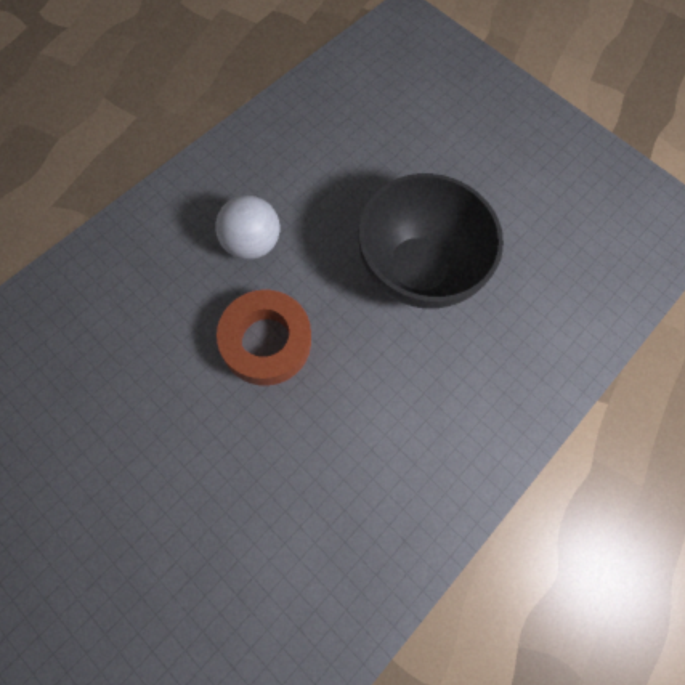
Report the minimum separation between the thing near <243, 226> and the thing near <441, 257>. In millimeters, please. 55
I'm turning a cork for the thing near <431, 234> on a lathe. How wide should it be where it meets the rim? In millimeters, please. 86
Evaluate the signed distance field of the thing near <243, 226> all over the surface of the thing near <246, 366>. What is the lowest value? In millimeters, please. 24
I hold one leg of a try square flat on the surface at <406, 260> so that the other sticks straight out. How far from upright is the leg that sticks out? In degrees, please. 0
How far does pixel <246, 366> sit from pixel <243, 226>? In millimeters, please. 89
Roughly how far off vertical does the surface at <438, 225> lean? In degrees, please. 46
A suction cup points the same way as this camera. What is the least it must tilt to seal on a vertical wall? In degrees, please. 72
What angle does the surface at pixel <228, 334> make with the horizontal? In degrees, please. 0
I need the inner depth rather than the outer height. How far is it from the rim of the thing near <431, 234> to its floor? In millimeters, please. 42
